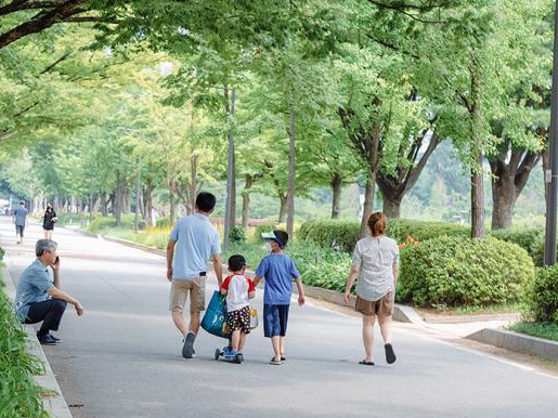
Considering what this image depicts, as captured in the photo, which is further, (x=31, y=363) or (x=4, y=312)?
(x=4, y=312)

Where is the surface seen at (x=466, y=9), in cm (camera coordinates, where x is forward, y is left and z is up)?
(1371, -242, 258)

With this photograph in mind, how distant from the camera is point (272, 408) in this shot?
884cm

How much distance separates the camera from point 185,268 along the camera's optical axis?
1169 centimetres

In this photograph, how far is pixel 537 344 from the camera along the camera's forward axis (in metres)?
13.6

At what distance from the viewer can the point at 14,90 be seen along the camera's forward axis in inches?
1274

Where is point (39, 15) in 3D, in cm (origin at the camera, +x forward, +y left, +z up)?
(1684, 384, 310)

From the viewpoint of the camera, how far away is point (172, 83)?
19345 mm

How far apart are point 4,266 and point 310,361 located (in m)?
15.5

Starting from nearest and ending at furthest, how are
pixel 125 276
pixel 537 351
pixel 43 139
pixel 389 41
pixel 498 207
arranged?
pixel 537 351, pixel 389 41, pixel 125 276, pixel 498 207, pixel 43 139

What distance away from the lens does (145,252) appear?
43.3 m

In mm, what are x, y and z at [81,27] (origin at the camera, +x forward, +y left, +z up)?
(29897, 5616, 5169)

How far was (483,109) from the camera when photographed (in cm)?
2230

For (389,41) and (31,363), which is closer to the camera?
(31,363)

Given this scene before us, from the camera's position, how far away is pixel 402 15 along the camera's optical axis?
46.2ft

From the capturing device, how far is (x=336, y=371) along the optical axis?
36.9 feet

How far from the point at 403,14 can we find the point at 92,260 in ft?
72.5

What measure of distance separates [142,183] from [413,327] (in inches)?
2459

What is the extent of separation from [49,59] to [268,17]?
19513 millimetres

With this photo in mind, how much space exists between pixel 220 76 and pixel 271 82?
211 inches

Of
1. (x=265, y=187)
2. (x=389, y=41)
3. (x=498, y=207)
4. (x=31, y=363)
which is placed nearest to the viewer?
(x=31, y=363)

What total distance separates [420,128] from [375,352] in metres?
20.8

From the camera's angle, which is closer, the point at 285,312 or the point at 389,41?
the point at 285,312
